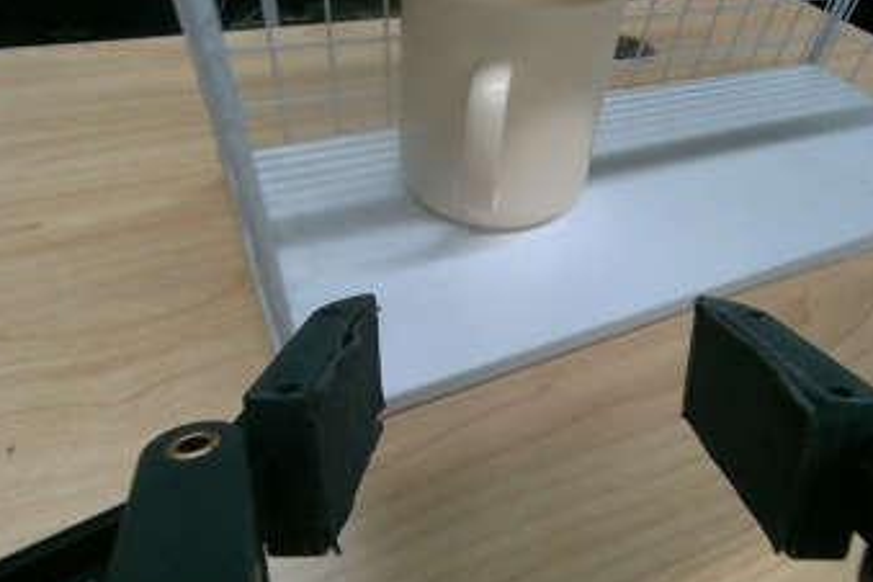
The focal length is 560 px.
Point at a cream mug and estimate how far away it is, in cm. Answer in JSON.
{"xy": [508, 52], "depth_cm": 17.7}
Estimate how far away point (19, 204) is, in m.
0.243
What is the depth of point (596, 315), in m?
0.211
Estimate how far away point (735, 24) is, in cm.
48.4
